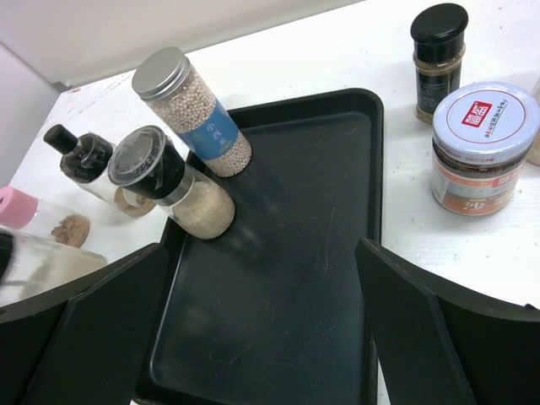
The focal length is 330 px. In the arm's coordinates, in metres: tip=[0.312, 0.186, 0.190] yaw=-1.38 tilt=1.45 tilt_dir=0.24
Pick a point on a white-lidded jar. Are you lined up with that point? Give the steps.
White-lidded jar: at (486, 122)
Going straight down, the gripper lands at: (347, 326)
Error right in the image ~ 0.127 m
Error up in the image ~ 0.096 m
Image right, in the arm's axes = (cos(yaw), sin(yaw)) = (cos(-1.38), sin(-1.38)) = (0.190, -0.982)
Image up, in the arm's axes = (-sin(yaw), cos(yaw)) = (0.982, 0.190)
Move = error right * image right + error up * image up = 0.127 * (0.190, -0.982) + 0.096 * (0.982, 0.190) = (0.118, -0.106) m
Target = tip + move = (0.312, 0.186) + (0.118, -0.106) = (0.430, 0.080) m
Length of the move = sqrt(0.118**2 + (-0.106)**2) = 0.159 m
Lined up (within 0.02 m)? 0.159 >= 0.02, so no
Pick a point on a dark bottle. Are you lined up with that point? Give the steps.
Dark bottle: at (437, 29)
Going straight down, the gripper lands at: (347, 326)
Error right in the image ~ 0.123 m
Error up in the image ~ 0.188 m
Image right, in the arm's axes = (cos(yaw), sin(yaw)) = (cos(-1.38), sin(-1.38)) = (0.190, -0.982)
Image up, in the arm's axes = (-sin(yaw), cos(yaw)) = (0.982, 0.190)
Move = error right * image right + error up * image up = 0.123 * (0.190, -0.982) + 0.188 * (0.982, 0.190) = (0.208, -0.085) m
Target = tip + move = (0.312, 0.186) + (0.208, -0.085) = (0.520, 0.101) m
Length of the move = sqrt(0.208**2 + (-0.085)**2) = 0.225 m
Lined up (within 0.02 m)? 0.225 >= 0.02, so no
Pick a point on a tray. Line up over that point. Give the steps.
Tray: at (263, 325)
Going straight down, the gripper lands at: (347, 326)
Error right in the image ~ -0.077 m
Error up in the image ~ 0.009 m
Image right, in the arm's axes = (cos(yaw), sin(yaw)) = (cos(-1.38), sin(-1.38)) = (0.190, -0.982)
Image up, in the arm's axes = (-sin(yaw), cos(yaw)) = (0.982, 0.190)
Move = error right * image right + error up * image up = -0.077 * (0.190, -0.982) + 0.009 * (0.982, 0.190) = (-0.006, 0.077) m
Target = tip + move = (0.312, 0.186) + (-0.006, 0.077) = (0.306, 0.263) m
Length of the move = sqrt((-0.006)**2 + 0.077**2) = 0.077 m
Already lined up (within 0.02 m)? 0.077 >= 0.02, so no
